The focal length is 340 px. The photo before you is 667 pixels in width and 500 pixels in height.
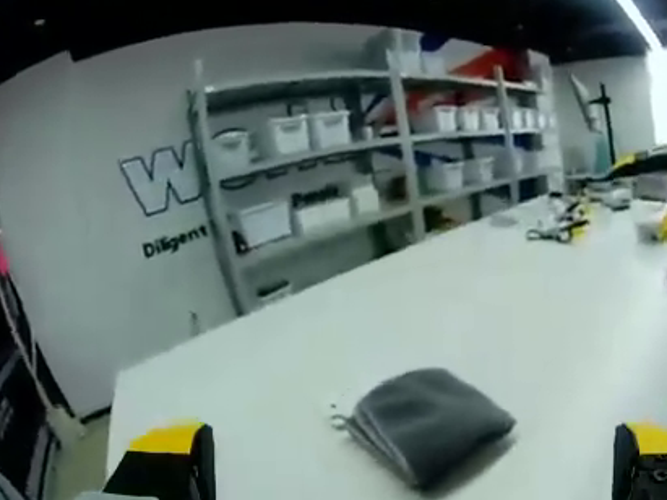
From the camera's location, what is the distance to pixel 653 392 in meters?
0.31

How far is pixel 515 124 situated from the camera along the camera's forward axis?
137.75 inches

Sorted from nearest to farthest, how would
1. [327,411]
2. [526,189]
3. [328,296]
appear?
[327,411] < [328,296] < [526,189]

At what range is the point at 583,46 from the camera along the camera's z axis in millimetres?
3812

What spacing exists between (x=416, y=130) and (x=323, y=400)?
9.861 ft

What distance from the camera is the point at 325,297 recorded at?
3.488ft

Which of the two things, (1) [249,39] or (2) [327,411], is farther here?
(1) [249,39]

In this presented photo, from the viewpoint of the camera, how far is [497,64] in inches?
164.71

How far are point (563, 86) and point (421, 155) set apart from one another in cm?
392.6

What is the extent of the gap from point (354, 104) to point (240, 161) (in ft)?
4.58

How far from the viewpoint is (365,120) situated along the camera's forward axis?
317.0cm

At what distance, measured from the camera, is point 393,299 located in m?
0.92

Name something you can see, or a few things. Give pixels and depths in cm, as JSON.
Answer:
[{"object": "dark grey folded towel", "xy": [429, 426], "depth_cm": 36.8}, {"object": "white table", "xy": [570, 312], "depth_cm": 60.4}]

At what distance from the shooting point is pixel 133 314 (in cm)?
230.8

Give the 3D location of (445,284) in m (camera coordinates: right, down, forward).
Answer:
(0.313, 0.097, 0.930)

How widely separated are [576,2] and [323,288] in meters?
4.43

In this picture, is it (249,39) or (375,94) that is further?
(375,94)

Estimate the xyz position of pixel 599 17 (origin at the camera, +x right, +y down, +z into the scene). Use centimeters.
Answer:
(323.3, -331.5, 277.8)
